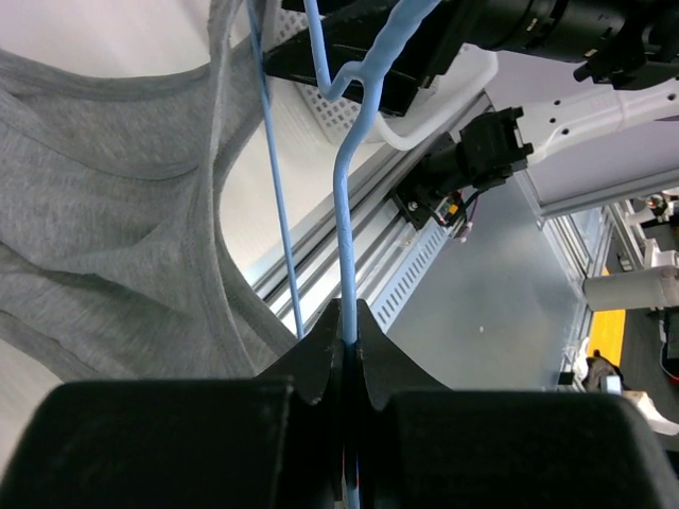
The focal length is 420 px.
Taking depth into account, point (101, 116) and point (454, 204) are 47.9 cm apart.
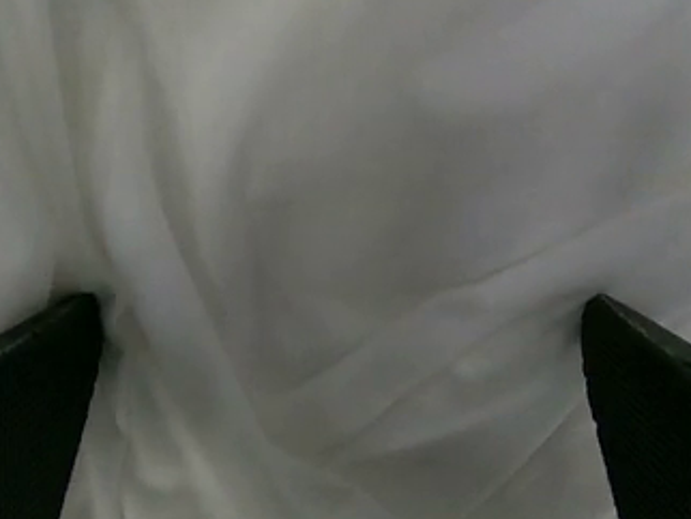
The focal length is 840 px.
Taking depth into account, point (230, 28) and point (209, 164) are 2.1 cm apart.
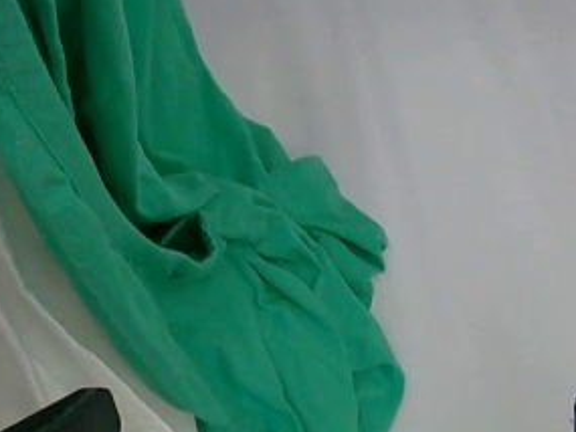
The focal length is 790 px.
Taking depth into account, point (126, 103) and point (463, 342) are 26.4 cm apart.
